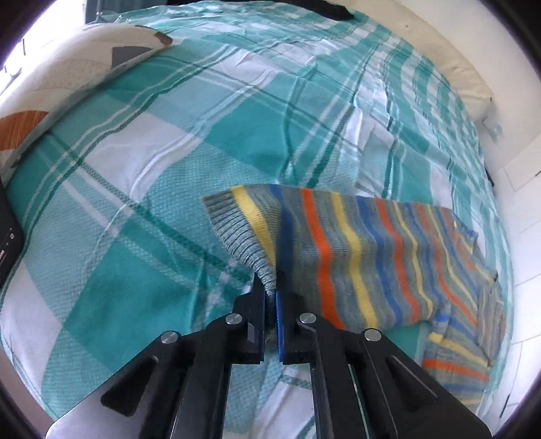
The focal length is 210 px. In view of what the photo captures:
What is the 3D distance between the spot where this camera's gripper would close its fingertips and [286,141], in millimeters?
112

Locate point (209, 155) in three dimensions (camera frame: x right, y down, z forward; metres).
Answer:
(-0.042, -0.050, 0.141)

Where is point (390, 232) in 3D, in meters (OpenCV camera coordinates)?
(0.104, 0.007, 0.156)

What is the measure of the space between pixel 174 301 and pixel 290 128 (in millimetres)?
165

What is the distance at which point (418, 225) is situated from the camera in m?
0.18

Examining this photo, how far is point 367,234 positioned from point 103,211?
7.28 inches

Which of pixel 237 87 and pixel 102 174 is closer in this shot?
pixel 102 174

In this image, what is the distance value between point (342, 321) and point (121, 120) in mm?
232

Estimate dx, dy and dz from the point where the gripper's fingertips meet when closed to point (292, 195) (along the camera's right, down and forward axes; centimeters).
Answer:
(1.7, -5.5, 1.4)

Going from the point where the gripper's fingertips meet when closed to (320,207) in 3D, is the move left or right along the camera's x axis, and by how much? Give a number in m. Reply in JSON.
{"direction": "right", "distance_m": 0.038}

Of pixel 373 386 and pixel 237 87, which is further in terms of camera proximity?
pixel 237 87

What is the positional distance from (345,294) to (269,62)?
0.28 metres

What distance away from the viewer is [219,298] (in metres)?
0.11

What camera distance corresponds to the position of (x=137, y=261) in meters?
0.10

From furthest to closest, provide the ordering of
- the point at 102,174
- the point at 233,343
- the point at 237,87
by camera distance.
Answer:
the point at 237,87, the point at 102,174, the point at 233,343

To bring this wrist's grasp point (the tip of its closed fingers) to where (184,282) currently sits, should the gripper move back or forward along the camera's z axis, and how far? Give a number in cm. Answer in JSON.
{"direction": "back", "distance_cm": 2.6}

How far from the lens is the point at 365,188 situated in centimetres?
17.7

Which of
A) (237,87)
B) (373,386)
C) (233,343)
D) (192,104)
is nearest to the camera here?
(373,386)

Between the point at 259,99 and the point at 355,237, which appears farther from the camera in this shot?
the point at 259,99

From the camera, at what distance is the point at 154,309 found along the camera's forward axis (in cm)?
9.3

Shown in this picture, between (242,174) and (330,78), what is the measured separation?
0.27m

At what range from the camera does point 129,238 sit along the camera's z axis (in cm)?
10.3

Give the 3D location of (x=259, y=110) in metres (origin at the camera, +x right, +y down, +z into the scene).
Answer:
(-0.008, -0.106, 0.174)

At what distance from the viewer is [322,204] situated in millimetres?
149

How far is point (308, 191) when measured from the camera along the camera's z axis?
15.1cm

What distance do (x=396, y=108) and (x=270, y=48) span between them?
0.27 metres

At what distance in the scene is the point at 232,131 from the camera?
0.16 metres
